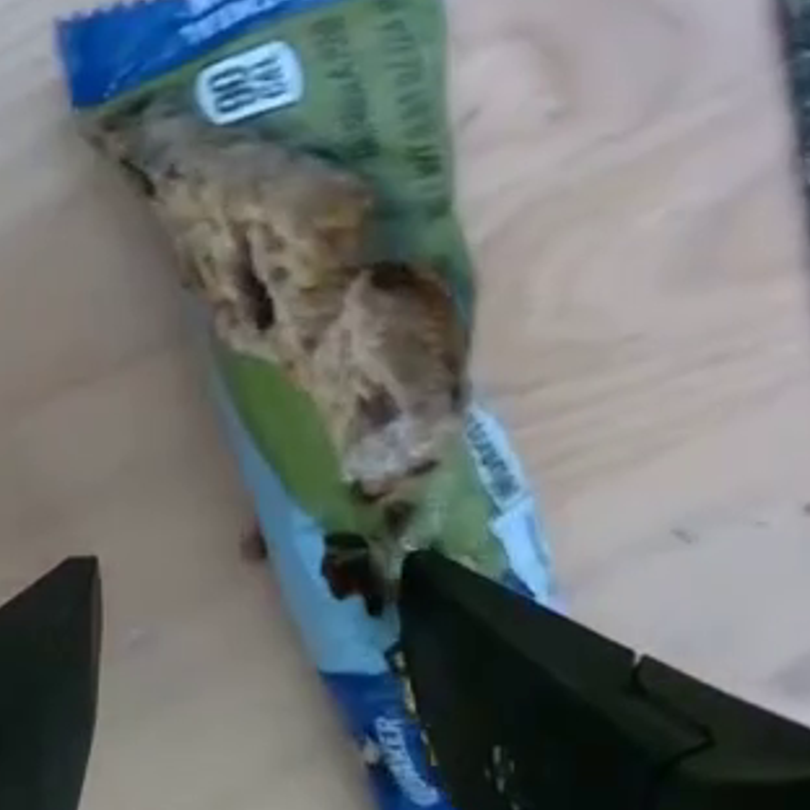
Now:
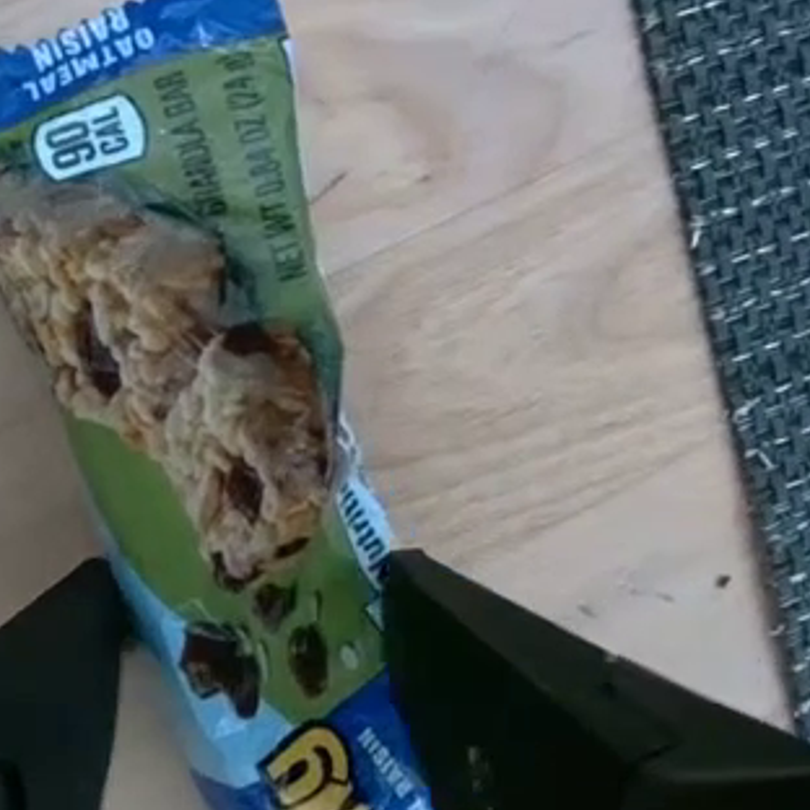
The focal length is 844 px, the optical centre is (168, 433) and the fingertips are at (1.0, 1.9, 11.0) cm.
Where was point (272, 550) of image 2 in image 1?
[404, 470]
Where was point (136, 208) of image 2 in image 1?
[292, 151]
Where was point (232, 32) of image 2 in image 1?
out of view
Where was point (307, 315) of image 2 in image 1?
[448, 252]
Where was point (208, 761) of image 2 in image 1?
[335, 658]
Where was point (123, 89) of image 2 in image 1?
[282, 34]
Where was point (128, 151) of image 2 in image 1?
[287, 96]
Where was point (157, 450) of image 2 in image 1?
[307, 380]
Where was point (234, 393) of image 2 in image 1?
[379, 326]
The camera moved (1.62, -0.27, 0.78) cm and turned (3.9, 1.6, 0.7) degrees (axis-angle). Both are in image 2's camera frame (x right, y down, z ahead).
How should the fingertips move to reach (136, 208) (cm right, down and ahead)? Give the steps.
Same point in image 1: (292, 151)
Lens distortion: small
With the camera's turn undone = (292, 151) rotated by (-3.9, -1.6, -0.7) degrees = (263, 213)
Shift in x = 263 - 136 = 127 px
Pixels from centre = 263 - 168 = 95 px
Depth = (focal length * move right - pixels from centre * move ahead) / shift = (844 * 1.62 - 95 * 0.78) / 127 = (1367.28 - 74.1) / 127 = 1293.18 / 127 = 10.2 cm
Right of the camera = (x - centre x) * depth / focal length = (136 - 168) * 10.2 / 844 = -0.4 cm
Down from the camera = (y - centre y) * depth / focal length = (208 - 433) * 10.2 / 844 = -2.7 cm
From the fingertips = (right, down, depth) - fingertips = (-0.4, -2.7, 10.2) - (1.0, 1.9, 11.0) = (-1.4, -4.6, -0.8) cm
Between the fingers? no
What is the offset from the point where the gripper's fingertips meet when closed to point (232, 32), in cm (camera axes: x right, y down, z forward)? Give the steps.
Same point in image 1: out of view, so can't triangulate
Depth by eye ~ 9.6 cm
Right of the camera = (x - centre x) * depth / focal length = (232 - 168) * 9.6 / 844 = 0.7 cm
Down from the camera = (y - centre y) * depth / focal length = (32 - 433) * 9.6 / 844 = -4.6 cm
From the fingertips = (right, down, depth) - fingertips = (0.7, -4.6, 9.6) - (1.0, 1.9, 11.0) = (-0.3, -6.5, -1.4) cm
Between the fingers? no
